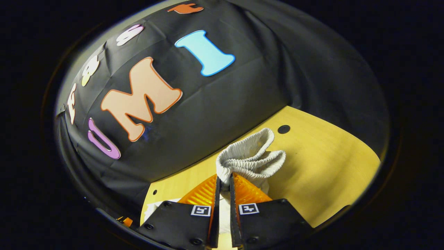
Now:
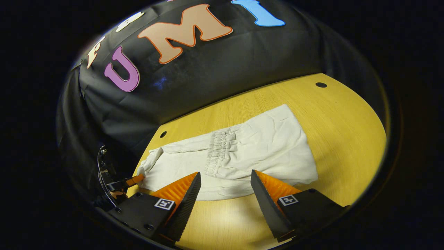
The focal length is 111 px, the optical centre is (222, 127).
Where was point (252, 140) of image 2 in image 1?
hidden
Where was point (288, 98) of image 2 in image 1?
hidden
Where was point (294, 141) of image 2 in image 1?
hidden
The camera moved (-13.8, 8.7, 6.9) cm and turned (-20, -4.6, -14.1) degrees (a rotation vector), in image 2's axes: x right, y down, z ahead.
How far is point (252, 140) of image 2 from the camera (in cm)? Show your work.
Same point in image 1: hidden, so can't triangulate
Estimated depth ≈ 26.5 cm
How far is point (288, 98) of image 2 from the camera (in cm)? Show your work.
Same point in image 1: hidden, so can't triangulate
Estimated depth ≈ 36.5 cm
